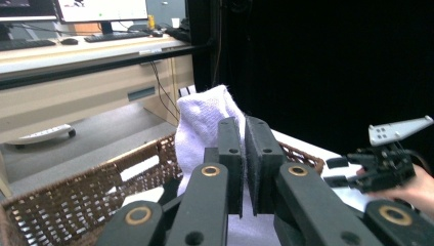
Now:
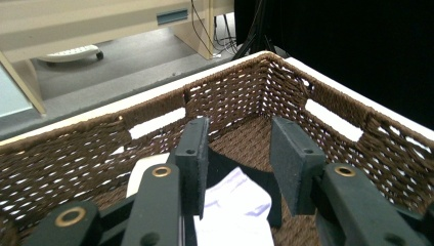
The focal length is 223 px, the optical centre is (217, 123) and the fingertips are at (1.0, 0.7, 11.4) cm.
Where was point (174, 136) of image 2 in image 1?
[152, 177]
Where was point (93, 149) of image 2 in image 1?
[95, 189]
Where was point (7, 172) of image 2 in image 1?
[38, 208]
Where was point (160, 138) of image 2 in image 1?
[142, 180]
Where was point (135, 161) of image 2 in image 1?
[124, 198]
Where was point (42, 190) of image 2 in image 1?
[57, 224]
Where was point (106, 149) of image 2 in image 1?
[104, 188]
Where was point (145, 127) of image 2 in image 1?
[131, 171]
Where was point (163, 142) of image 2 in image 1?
[144, 183]
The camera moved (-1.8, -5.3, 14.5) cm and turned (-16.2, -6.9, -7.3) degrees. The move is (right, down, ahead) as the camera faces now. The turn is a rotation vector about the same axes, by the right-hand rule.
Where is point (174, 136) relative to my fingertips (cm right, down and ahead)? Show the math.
In image 1: (152, 177)
Lens distortion: small
Without the rotation = (152, 177) rotated by (16.2, 6.9, 7.3) degrees = (179, 106)
Parallax in y = 106 - 136 = -30 px
Pixels from centre = 106 - 123 = -17 px
Depth = (focal length * move down - pixels from centre * move ahead) / parallax = (223 * (-5.3) - (-17) * 14.5) / (-30) = (-1181.9 - (-246.5)) / (-30) = -935.4 / (-30) = 31.2 cm
Right of the camera = (x - centre x) * depth / focal length = (174 - 217) * 31.2 / 223 = -6.0 cm
Down from the camera = (y - centre y) * depth / focal length = (136 - 123) * 31.2 / 223 = 1.8 cm
Offset = (right, down, depth) - fingertips = (-6.0, 1.8, 31.2) - (1.0, 0.7, 11.4) = (-7.0, 1.1, 19.8) cm
Would the fingertips close on that exact spot? no
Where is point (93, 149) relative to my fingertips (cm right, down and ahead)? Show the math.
In image 1: (95, 189)
Lens distortion: small
Without the rotation = (95, 189) rotated by (16.2, 6.9, 7.3) degrees = (128, 110)
Parallax in y = 110 - 149 = -39 px
Pixels from centre = 110 - 123 = -13 px
Depth = (focal length * move down - pixels from centre * move ahead) / parallax = (223 * (-5.3) - (-13) * 14.5) / (-39) = (-1181.9 - (-188.5)) / (-39) = -993.4 / (-39) = 25.5 cm
Right of the camera = (x - centre x) * depth / focal length = (93 - 217) * 25.5 / 223 = -14.2 cm
Down from the camera = (y - centre y) * depth / focal length = (149 - 123) * 25.5 / 223 = 3.0 cm
Offset = (right, down, depth) - fingertips = (-14.2, 3.0, 25.5) - (1.0, 0.7, 11.4) = (-15.2, 2.3, 14.1) cm
Would the fingertips close on that exact spot? no
